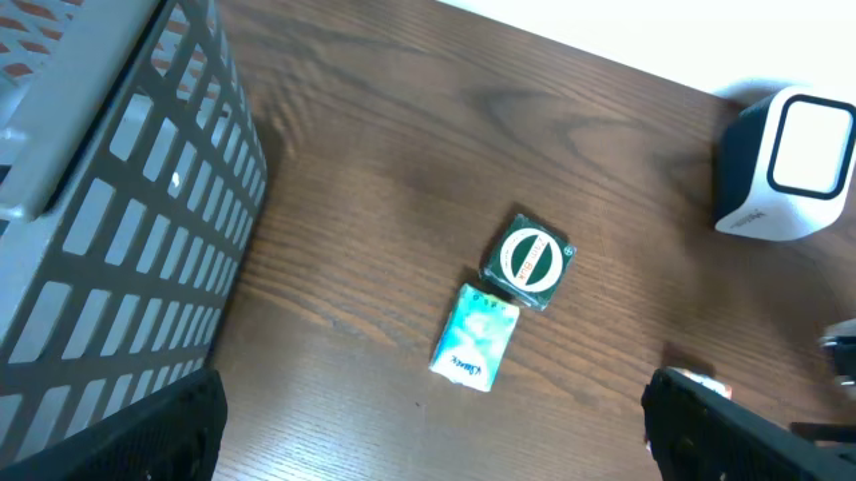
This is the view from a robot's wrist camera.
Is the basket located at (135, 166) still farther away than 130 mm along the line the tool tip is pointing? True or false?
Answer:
false
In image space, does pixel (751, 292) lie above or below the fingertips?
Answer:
above
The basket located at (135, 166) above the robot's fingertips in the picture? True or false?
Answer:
true
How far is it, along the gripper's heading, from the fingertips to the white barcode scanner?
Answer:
292 mm
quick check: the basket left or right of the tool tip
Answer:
left
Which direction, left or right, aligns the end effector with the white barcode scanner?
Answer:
right
